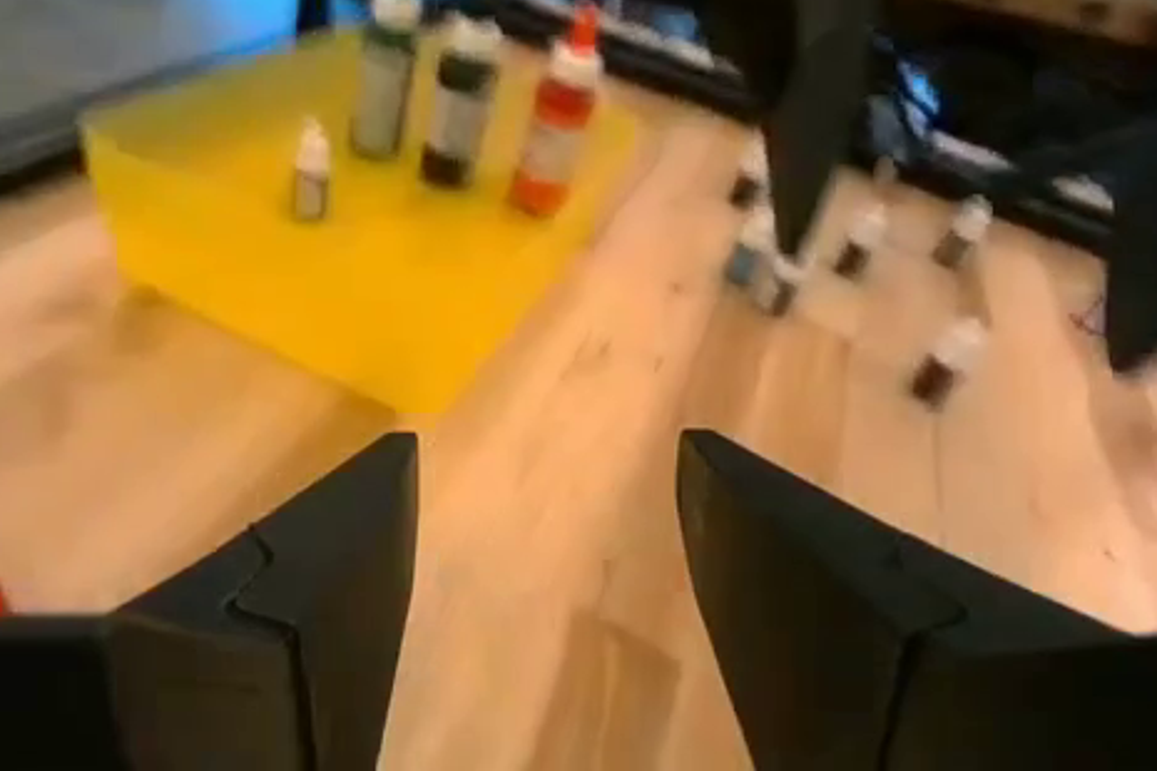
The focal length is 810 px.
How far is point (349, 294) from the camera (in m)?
0.308
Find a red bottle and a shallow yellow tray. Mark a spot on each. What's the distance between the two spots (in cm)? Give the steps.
Red bottle: at (566, 95), depth ~ 45.0 cm
Shallow yellow tray: at (384, 294), depth ~ 30.1 cm
Gap across the image ~ 14.5 cm
Depth gap = 45.0 - 30.1 = 14.9 cm
Total distance = sqrt(gap across the image**2 + depth gap**2) = sqrt(14.5**2 + 14.9**2) = 20.8 cm
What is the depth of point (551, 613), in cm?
27.1
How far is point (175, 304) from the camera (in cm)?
35.4
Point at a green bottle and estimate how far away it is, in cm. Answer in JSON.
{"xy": [394, 1], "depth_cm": 45.3}
